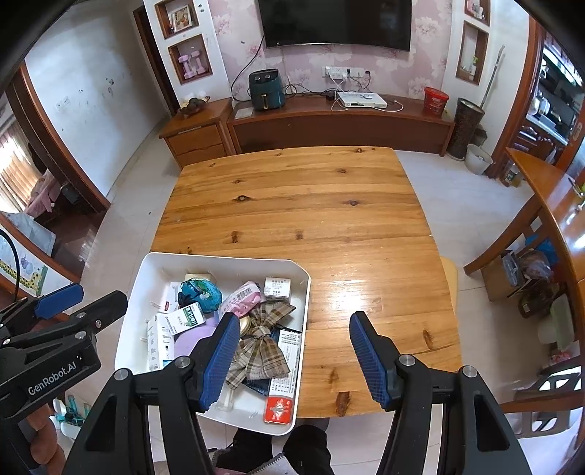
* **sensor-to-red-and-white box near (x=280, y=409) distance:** 22.6cm
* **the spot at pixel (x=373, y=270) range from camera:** 37.8cm
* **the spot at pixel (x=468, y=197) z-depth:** 120.4cm
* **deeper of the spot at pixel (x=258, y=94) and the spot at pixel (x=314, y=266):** The spot at pixel (x=258, y=94)
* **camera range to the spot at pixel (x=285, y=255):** 42.3cm
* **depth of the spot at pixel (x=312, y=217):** 45.7cm
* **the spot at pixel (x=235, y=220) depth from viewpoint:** 49.1cm
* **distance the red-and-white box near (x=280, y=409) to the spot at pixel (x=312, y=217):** 35.4cm
